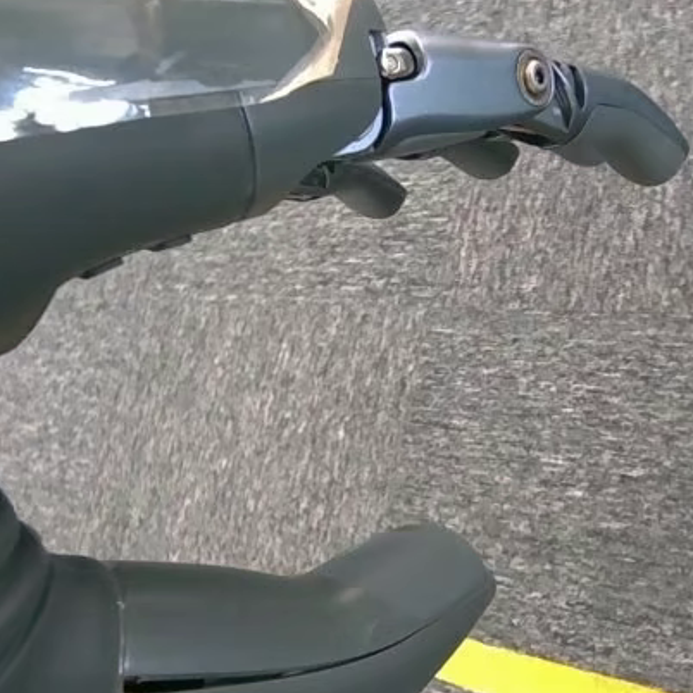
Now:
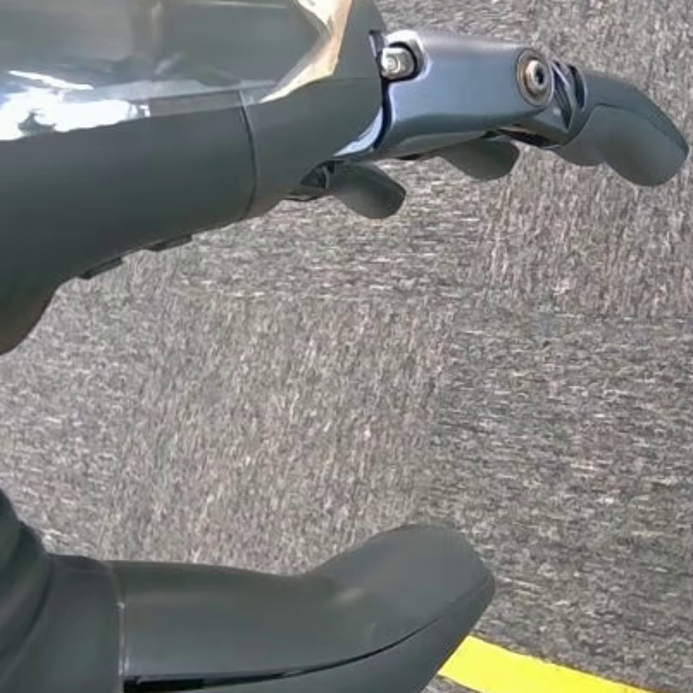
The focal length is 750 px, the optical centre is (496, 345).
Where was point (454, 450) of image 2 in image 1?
[426, 448]
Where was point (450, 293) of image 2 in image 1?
[421, 293]
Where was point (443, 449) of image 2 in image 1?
[416, 446]
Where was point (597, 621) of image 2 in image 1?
[568, 612]
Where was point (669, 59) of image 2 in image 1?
[631, 57]
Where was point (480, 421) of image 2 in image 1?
[451, 418]
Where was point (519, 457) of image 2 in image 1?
[490, 453]
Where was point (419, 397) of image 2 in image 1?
[392, 396]
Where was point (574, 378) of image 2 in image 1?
[543, 374]
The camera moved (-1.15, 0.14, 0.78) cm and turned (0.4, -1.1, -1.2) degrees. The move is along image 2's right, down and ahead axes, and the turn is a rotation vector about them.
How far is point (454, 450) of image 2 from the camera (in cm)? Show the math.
In image 1: (426, 448)
Lens distortion: small
With the camera's turn undone = (426, 448) rotated by (-0.4, 1.1, 1.2) degrees = (438, 452)
Parallax in x = 438 − 454 = -16 px
Pixels from centre = 438 − 496 = -58 px
Depth = (focal length × move right − pixels from centre × move ahead) ÷ parallax = (750 × (-1.15) − (-58) × 0.78) ÷ (-16) = (-862.5 − (-45.24)) ÷ (-16) = -817.26 ÷ (-16) = 51.1 cm
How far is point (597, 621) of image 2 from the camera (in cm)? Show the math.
In image 1: (568, 612)
Lens distortion: small
With the camera's turn undone = (568, 612) rotated by (-0.4, 1.1, 1.2) degrees = (577, 620)
Parallax in x = 577 − 597 = -20 px
Pixels from centre = 577 − 496 = 81 px
Depth = (focal length × move right − pixels from centre × move ahead) ÷ parallax = (750 × (-1.15) − 81 × 0.78) ÷ (-20) = (-862.5 − 63.18) ÷ (-20) = -925.68 ÷ (-20) = 46.3 cm
